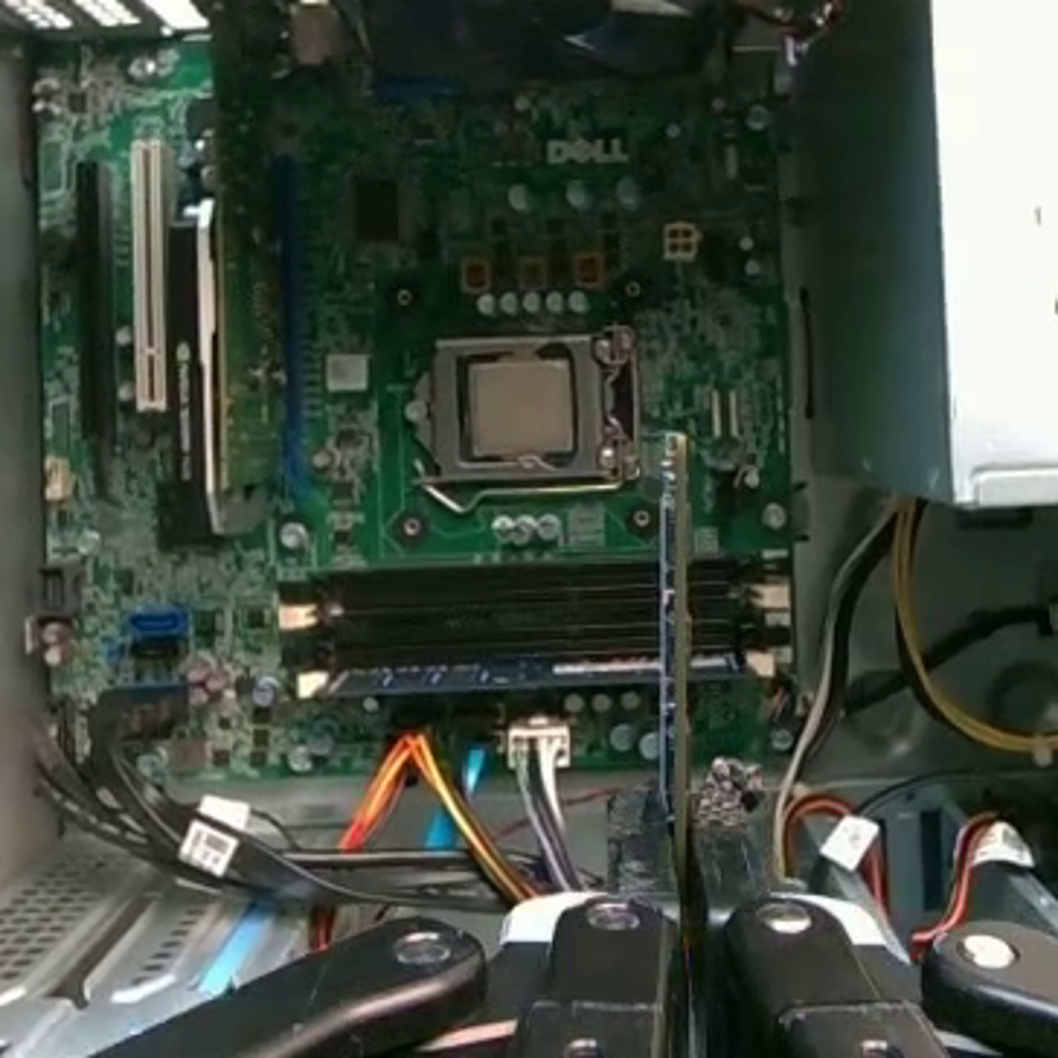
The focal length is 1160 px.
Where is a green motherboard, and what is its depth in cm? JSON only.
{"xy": [454, 306], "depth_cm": 37.5}
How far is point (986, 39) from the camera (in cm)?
24.0
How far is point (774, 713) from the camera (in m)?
0.363
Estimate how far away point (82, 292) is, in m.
0.369
